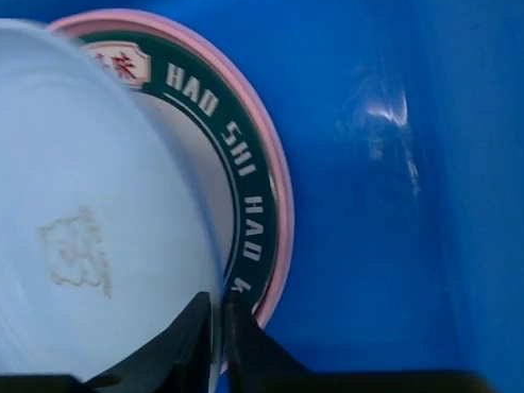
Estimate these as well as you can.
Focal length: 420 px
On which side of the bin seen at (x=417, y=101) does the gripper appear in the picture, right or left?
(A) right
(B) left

B

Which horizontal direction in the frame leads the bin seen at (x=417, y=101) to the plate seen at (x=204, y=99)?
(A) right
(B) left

B

